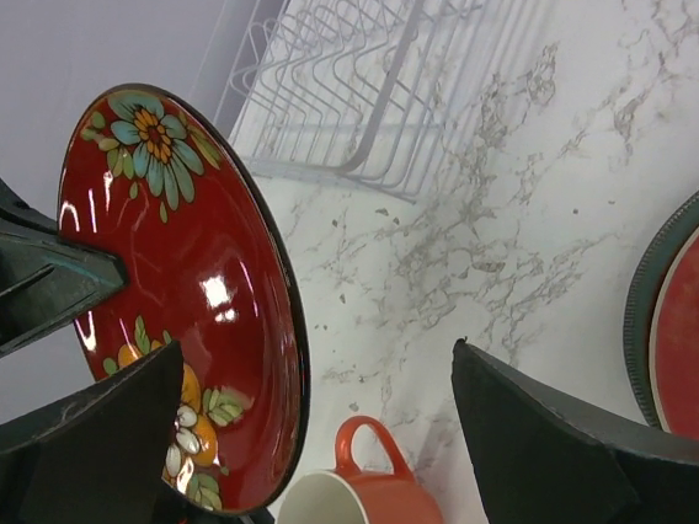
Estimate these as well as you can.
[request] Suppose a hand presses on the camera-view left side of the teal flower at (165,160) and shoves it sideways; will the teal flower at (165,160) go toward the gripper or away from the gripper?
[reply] Toward the gripper
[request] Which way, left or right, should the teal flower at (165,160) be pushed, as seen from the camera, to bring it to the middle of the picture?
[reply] Right
